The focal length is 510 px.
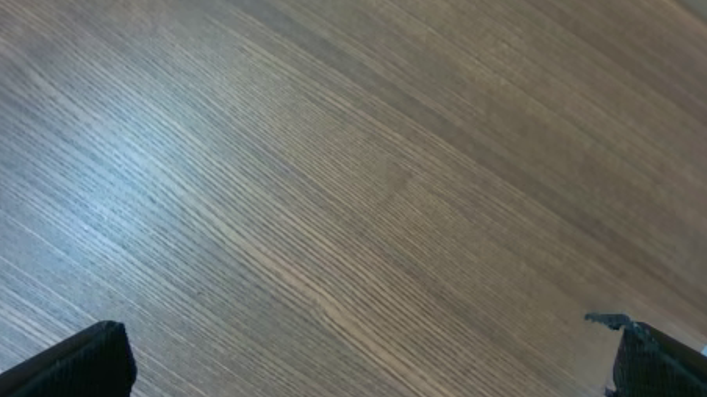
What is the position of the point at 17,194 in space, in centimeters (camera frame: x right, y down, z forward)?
(-16.5, -0.2, 25.6)

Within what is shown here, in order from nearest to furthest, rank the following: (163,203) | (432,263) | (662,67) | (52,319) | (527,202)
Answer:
(52,319), (163,203), (432,263), (527,202), (662,67)

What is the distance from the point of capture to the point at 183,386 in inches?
9.72

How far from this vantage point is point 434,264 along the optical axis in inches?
11.39

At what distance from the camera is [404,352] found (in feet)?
0.89

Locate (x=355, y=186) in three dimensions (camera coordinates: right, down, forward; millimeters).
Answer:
(2, -7, 293)

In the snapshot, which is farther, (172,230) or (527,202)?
(527,202)

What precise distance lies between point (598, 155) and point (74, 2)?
34.0 cm

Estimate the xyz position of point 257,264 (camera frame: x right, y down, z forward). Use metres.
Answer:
(-0.050, 0.034, 0.270)

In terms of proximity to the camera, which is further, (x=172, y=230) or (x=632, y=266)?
(x=632, y=266)

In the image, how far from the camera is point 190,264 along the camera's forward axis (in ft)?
0.86

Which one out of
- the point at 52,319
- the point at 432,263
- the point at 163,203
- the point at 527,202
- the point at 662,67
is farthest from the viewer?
the point at 662,67

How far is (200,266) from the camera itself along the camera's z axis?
10.38 inches

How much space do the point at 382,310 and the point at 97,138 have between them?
0.18m

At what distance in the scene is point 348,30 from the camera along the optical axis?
32.3cm

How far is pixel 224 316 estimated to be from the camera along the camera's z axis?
0.26 meters

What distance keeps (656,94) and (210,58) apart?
0.32 m

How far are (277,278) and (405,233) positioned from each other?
7.6 centimetres

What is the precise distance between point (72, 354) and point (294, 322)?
0.615ft

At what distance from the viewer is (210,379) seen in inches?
9.85

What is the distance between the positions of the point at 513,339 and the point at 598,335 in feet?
0.18

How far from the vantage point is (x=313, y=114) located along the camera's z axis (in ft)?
0.99

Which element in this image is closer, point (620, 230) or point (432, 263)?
point (432, 263)
